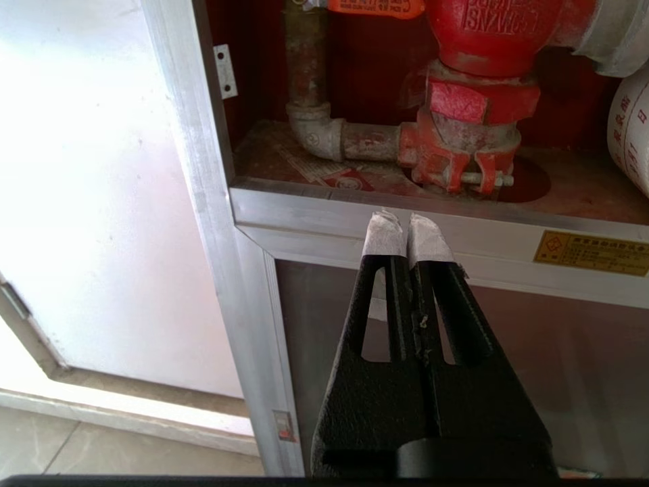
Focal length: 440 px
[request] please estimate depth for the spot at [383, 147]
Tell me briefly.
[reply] It's about 403 mm away.
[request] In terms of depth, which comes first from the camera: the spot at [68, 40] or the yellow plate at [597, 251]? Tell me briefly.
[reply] The yellow plate at [597, 251] is nearer.
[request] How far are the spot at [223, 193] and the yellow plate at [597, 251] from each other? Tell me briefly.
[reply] 315 mm
